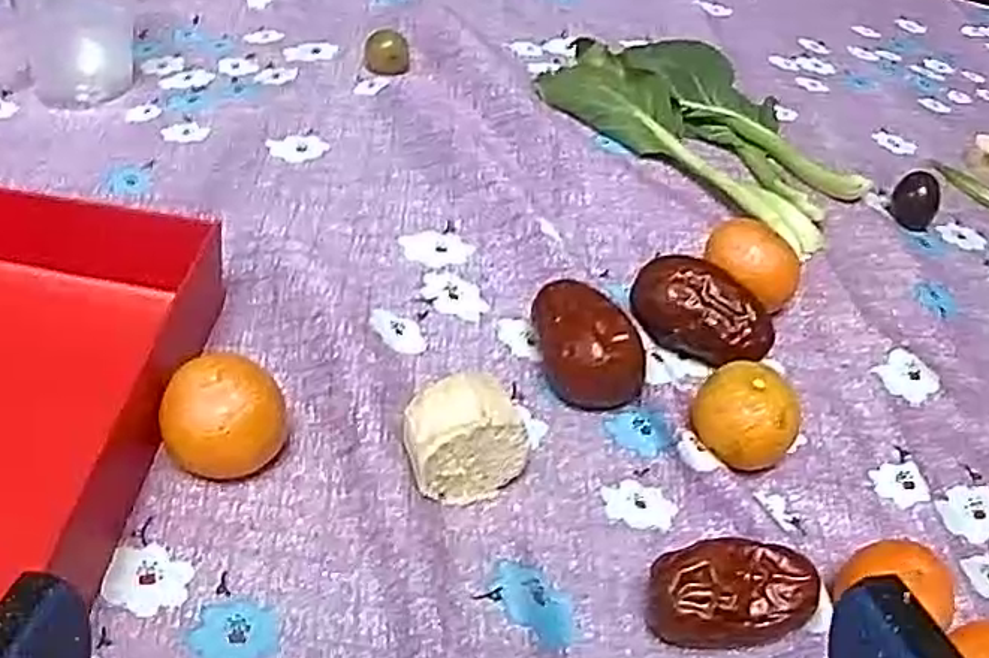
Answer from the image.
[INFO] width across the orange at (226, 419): 35mm
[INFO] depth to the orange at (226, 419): 240mm
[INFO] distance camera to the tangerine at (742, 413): 257mm
